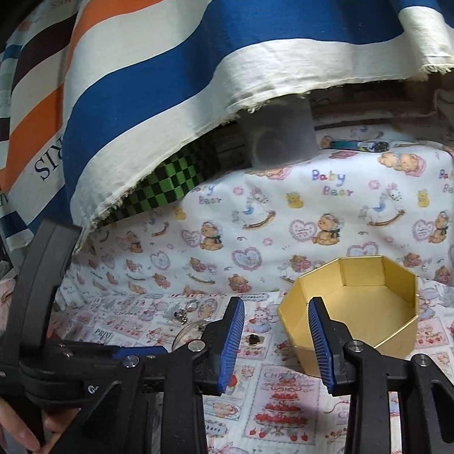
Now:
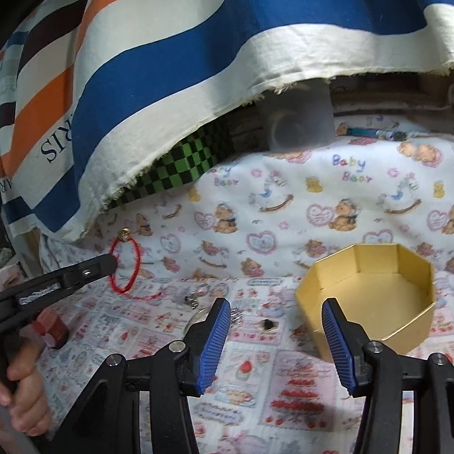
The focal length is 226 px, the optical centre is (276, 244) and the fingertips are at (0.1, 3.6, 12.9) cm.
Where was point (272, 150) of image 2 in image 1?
[254, 167]
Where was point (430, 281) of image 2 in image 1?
[415, 293]
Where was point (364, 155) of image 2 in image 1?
[344, 168]
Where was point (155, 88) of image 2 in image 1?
[138, 110]
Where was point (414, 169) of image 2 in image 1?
[396, 179]
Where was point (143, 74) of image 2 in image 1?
[127, 95]
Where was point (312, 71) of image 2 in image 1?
[285, 87]
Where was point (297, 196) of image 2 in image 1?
[279, 212]
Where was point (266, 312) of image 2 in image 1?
[252, 327]
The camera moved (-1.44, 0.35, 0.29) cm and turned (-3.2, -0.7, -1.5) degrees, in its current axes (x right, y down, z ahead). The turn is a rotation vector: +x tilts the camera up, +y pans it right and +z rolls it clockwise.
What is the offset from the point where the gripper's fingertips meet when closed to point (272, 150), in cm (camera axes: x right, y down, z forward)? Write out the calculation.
Match in image 1: (254, 167)
Lens distortion: too large to triangulate
Estimated depth ≈ 22.8 cm
Right of the camera ≈ -0.5 cm
Down from the camera ≈ -10.2 cm
Offset = (right, down, depth) - fingertips = (-0.5, -10.2, 22.8) - (0.1, 3.6, 12.9) = (-0.6, -13.8, 9.9) cm
Would closing now pinch that exact spot? no
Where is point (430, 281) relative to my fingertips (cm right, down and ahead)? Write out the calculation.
Match in image 1: (415, 293)
Lens distortion: too large to triangulate
Estimated depth ≈ 15.9 cm
Right of the camera ≈ 13.2 cm
Down from the camera ≈ 3.2 cm
Offset = (right, down, depth) - fingertips = (13.2, 3.2, 15.9) - (0.1, 3.6, 12.9) = (13.1, -0.4, 3.0) cm
Would closing now pinch that exact spot? no
